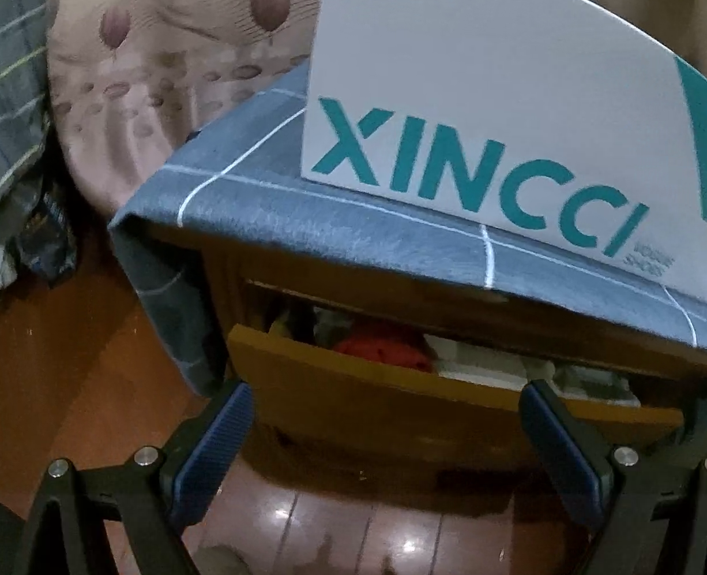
the surface at (284, 254) z-depth ... 15 cm
range the surface at (138, 176) to the surface at (437, 68) ... 55 cm
the surface at (387, 160) range from camera ... 16 cm
camera range to the surface at (437, 68) ... 12 cm
real distance the surface at (209, 213) to the surface at (387, 160) ... 8 cm
measured depth of the surface at (555, 231) ... 16 cm
the surface at (284, 254) distance from the surface at (555, 231) ... 13 cm
